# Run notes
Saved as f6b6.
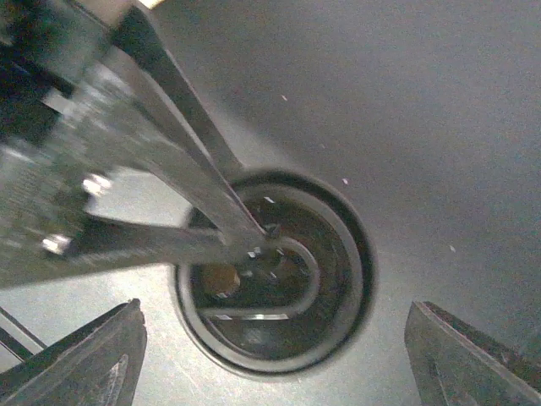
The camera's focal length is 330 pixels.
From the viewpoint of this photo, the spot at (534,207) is 237 mm away.
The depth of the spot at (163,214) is 256 mm.
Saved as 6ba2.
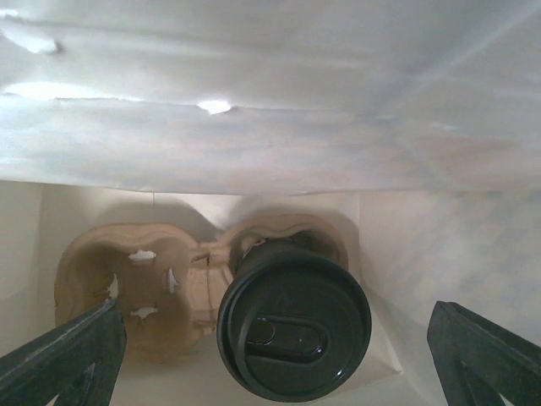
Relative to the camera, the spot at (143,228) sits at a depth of 256 mm.
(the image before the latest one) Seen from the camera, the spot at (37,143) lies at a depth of 66 mm.
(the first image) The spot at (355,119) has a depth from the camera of 249 mm.
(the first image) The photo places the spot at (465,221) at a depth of 240 mm.
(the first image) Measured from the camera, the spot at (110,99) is 64 mm away.
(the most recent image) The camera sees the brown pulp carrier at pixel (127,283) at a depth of 275 mm.
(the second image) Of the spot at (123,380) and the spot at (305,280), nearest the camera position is the spot at (305,280).
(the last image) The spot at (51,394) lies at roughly 66 mm from the camera.
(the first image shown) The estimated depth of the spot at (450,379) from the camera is 75 mm.
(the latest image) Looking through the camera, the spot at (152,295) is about 279 mm away.
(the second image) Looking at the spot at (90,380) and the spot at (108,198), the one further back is the spot at (108,198).
